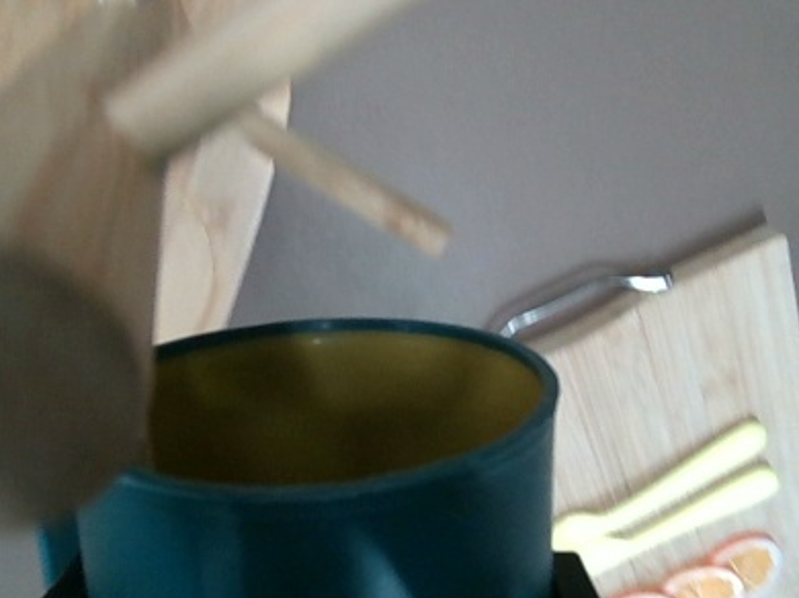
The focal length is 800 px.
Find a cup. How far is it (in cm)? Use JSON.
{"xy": [334, 582], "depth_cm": 9.9}
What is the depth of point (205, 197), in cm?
33.4
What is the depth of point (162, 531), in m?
0.100
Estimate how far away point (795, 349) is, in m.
0.431
